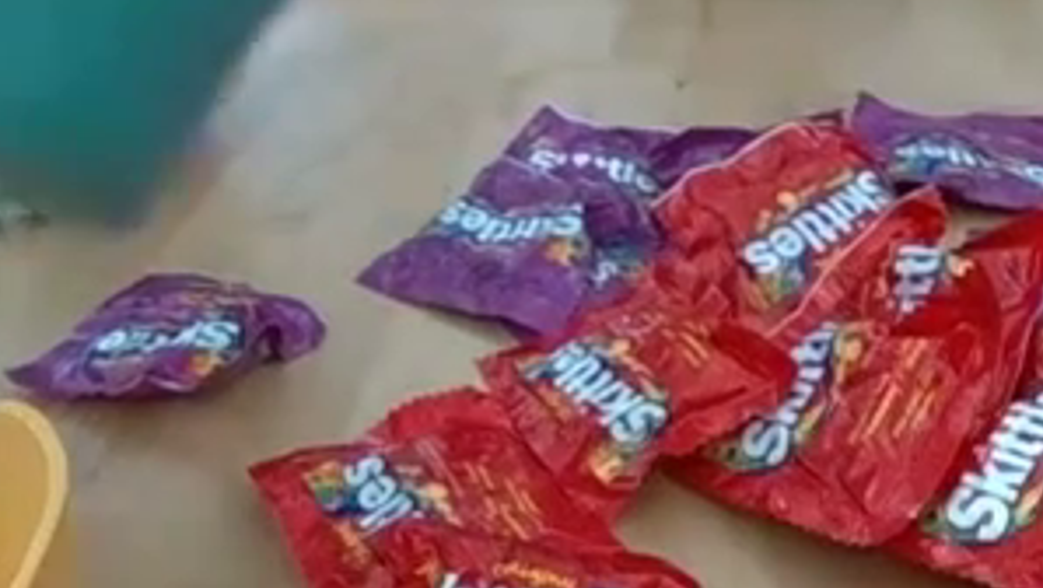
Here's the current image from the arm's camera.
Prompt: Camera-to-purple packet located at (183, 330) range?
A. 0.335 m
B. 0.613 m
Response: A.

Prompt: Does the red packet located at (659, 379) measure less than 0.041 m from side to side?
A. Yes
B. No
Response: B.

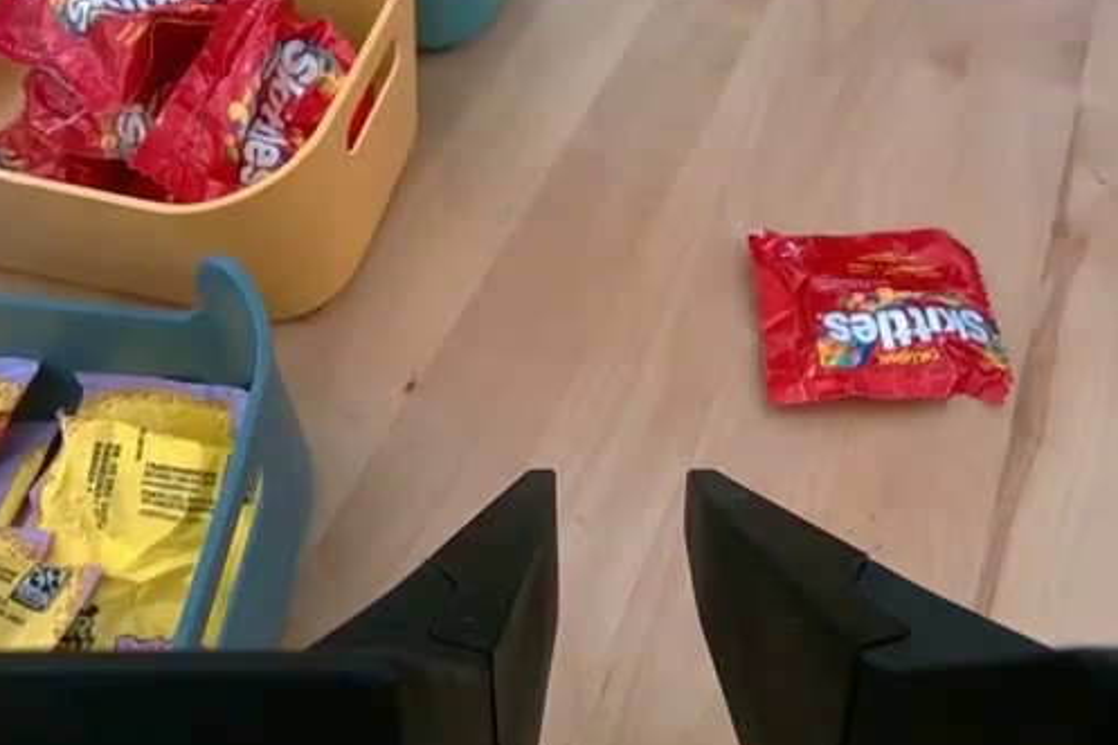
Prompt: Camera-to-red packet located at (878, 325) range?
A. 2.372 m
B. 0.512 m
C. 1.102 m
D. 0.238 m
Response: D.

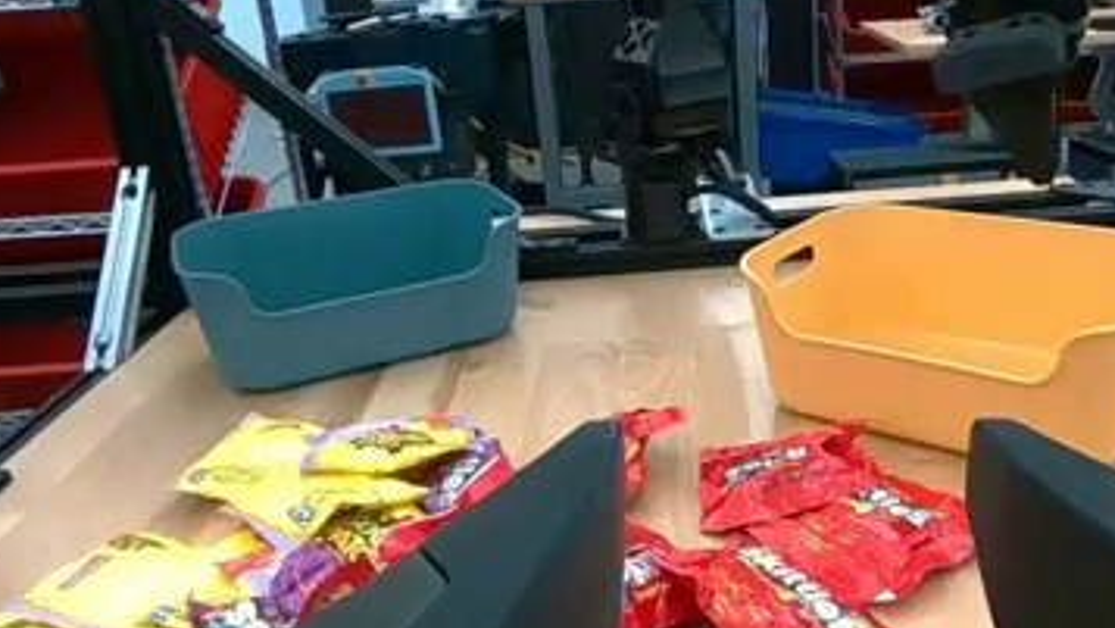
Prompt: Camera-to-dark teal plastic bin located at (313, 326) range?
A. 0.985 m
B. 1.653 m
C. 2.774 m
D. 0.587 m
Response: D.

